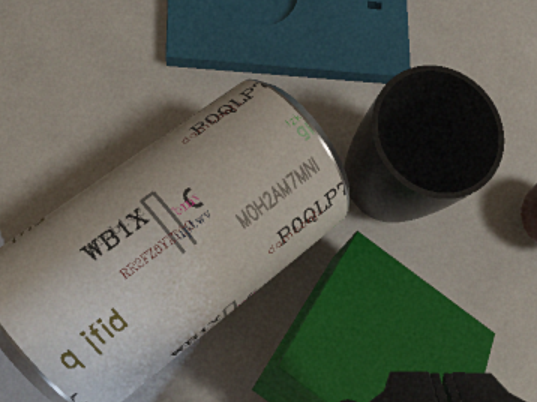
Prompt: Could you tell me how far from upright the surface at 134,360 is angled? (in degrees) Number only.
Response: 37

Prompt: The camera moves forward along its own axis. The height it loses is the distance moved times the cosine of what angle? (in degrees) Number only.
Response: 17

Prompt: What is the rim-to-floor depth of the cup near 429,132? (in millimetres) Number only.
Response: 49

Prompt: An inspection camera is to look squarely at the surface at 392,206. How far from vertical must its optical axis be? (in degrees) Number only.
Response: 87

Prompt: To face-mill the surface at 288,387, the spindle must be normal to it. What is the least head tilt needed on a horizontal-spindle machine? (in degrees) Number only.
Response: 28

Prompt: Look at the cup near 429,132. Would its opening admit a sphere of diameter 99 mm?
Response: No

